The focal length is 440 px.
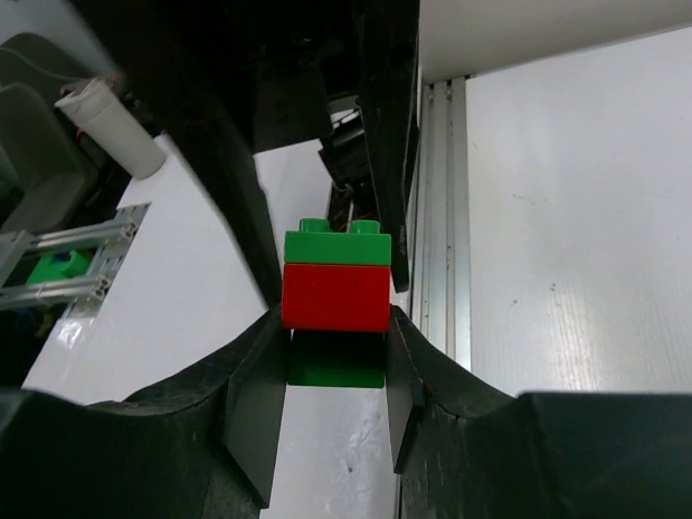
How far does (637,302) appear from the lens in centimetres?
40.4

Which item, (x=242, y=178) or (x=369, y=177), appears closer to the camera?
(x=242, y=178)

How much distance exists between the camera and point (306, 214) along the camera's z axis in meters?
0.651

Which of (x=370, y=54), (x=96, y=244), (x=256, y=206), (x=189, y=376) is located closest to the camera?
(x=189, y=376)

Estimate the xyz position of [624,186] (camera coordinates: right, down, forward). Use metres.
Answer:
(0.310, -0.081, 0.478)

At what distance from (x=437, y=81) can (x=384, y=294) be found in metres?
0.714

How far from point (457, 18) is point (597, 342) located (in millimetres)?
529

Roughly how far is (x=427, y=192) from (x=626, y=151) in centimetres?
23.8

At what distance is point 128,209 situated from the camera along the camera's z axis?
33.55 inches

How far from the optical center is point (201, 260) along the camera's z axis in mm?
684

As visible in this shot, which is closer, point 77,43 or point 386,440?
point 386,440

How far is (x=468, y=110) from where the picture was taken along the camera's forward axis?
0.650m

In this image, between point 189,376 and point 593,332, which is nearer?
point 189,376

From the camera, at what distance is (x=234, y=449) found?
78 millimetres

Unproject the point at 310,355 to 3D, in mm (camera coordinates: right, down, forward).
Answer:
(-11, 30, 138)

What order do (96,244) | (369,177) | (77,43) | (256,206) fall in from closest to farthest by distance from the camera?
(256,206)
(369,177)
(96,244)
(77,43)

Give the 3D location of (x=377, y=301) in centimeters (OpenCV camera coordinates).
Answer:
(0.9, 1.2, 12.7)

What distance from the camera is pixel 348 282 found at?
0.128 meters

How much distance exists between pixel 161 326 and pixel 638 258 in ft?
1.971

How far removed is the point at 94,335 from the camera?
2.224ft

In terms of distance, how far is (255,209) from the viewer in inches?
5.97

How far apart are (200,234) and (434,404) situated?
2.301 feet

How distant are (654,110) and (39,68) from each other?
2.989m
